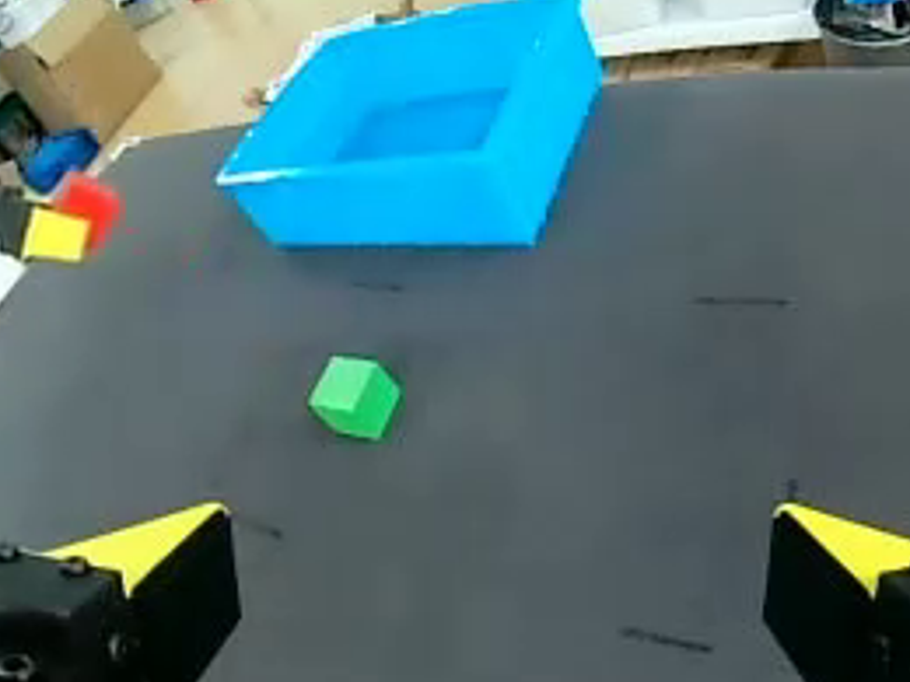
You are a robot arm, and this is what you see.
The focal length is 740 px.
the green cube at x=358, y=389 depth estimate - 35.4 cm
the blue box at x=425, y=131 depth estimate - 54.3 cm
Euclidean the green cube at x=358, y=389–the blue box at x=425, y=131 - 24.7 cm
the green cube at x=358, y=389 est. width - 4.3 cm
